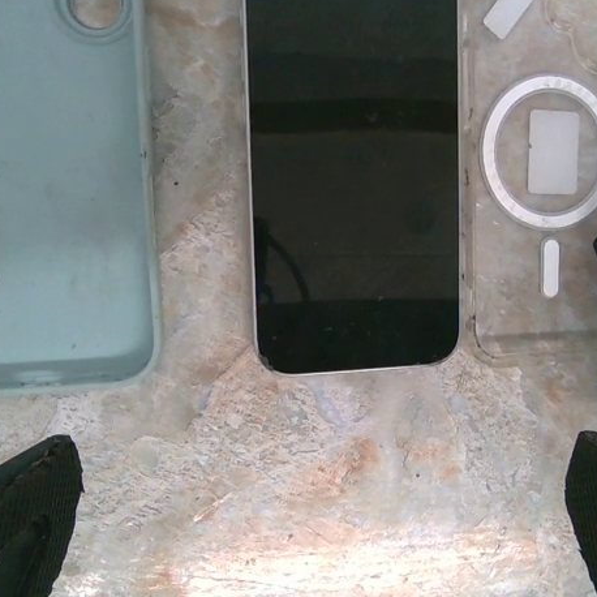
relative to the pale teal case at (x=29, y=284), is the phone at (x=351, y=52) down or up in the photo
(A) down (B) up
B
Horizontally, is the pale teal case at (x=29, y=284) to the left or right of the gripper in the frame?
(A) left (B) right
A
Is the pale teal case at (x=29, y=284) found to the left or right of the phone at (x=351, y=52) in this wrist-cam image?
(A) left (B) right
A
Hey, if I nudge the gripper 6cm forward, are the fingertips going to end up short of the phone at (x=351, y=52)?
(A) No (B) Yes
B
